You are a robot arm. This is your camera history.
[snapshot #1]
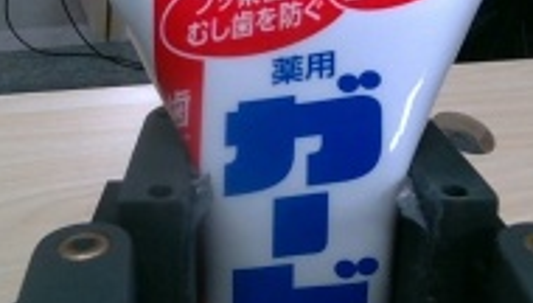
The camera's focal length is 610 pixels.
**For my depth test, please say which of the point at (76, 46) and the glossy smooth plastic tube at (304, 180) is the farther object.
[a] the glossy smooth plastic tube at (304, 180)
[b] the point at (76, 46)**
[b]

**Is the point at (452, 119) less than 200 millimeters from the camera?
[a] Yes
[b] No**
[b]

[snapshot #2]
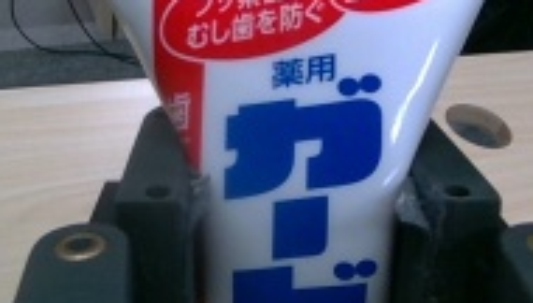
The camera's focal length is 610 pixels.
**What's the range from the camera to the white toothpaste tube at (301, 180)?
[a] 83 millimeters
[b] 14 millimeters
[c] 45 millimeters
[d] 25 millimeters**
[a]

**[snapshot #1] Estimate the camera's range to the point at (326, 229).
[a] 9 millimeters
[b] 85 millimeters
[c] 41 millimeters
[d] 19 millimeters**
[b]

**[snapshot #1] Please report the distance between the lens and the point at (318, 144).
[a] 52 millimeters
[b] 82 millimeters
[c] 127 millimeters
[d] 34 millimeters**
[b]

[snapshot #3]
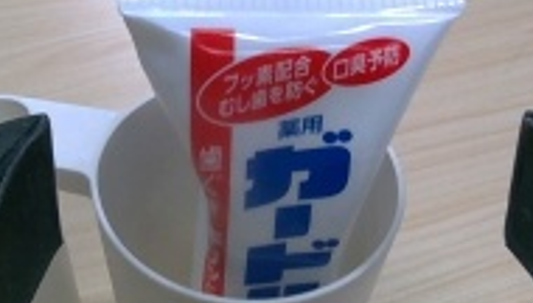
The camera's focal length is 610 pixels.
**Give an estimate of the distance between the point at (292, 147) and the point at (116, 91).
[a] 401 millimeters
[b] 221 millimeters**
[b]

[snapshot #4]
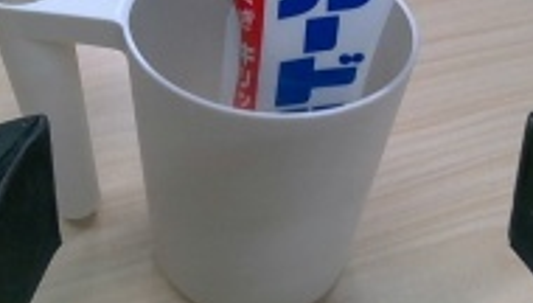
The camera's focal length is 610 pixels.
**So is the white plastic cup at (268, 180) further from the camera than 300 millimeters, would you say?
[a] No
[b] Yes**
[a]

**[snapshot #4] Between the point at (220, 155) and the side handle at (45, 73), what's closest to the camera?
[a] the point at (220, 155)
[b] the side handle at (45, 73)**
[a]

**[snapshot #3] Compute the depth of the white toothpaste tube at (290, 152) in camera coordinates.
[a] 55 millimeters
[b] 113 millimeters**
[b]

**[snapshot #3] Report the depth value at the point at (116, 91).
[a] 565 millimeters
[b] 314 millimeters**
[b]

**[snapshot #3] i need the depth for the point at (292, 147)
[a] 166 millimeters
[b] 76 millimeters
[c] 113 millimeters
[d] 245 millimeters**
[c]

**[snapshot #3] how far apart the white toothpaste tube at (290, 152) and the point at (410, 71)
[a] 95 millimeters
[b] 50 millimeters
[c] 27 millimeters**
[c]

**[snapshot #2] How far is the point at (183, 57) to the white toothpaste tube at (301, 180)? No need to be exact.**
23 millimeters

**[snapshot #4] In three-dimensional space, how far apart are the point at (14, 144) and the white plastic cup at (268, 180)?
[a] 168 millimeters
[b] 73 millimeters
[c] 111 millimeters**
[b]

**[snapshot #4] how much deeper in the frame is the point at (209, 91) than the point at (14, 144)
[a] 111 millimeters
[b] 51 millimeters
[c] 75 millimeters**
[a]

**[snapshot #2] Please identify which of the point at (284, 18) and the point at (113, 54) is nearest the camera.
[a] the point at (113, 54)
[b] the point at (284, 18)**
[b]

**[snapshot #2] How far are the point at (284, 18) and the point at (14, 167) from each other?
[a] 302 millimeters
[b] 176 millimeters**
[a]

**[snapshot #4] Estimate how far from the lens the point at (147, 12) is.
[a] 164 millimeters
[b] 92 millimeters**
[a]

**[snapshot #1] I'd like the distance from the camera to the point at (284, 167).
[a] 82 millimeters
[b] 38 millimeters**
[a]

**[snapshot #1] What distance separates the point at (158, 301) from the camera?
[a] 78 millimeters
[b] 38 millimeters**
[a]

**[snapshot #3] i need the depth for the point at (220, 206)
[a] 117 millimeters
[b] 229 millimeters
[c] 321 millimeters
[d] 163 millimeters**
[a]

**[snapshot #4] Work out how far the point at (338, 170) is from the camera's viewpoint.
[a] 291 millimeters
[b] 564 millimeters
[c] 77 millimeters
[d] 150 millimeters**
[d]

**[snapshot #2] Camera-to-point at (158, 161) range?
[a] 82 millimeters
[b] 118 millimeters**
[a]

